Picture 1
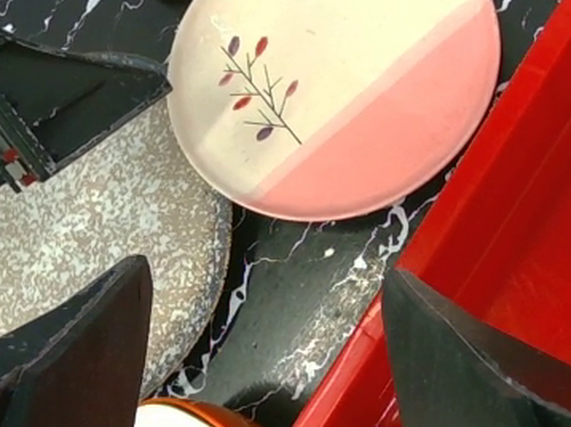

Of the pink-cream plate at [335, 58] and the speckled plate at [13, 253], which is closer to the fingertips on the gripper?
The pink-cream plate

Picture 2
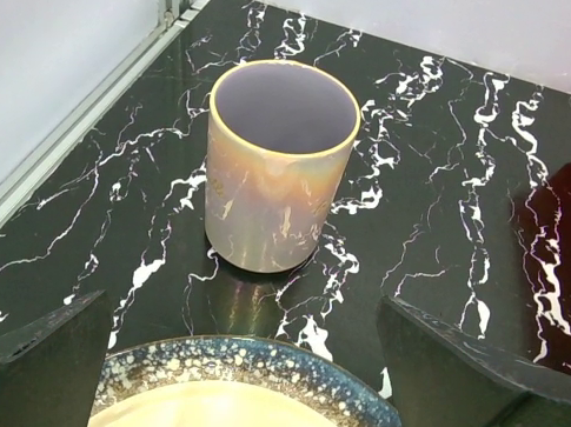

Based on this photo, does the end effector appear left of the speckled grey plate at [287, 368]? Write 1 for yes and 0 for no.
1

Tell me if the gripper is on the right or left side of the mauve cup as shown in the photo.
Left

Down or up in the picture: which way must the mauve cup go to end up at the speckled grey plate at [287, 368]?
Down

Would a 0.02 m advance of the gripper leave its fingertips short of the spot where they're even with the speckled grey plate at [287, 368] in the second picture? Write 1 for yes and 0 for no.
1

